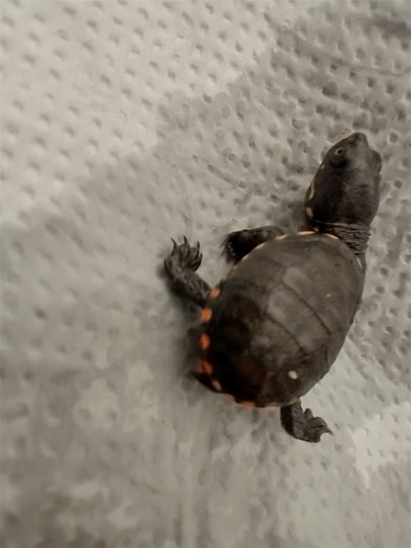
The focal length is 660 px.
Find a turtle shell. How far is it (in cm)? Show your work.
Position in the image: (280, 319)
Opposite edges: (222, 392), (341, 242)
Apparent size = √((341 - 222)² + (392 - 242)²) = 191 px
True size ≈ 2.4 cm
Depth = focal length × true size / apparent size = 660 × 2.4 / 191 = 8.3 cm
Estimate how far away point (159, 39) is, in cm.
8.6
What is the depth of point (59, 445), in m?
0.076
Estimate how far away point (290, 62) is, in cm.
9.6
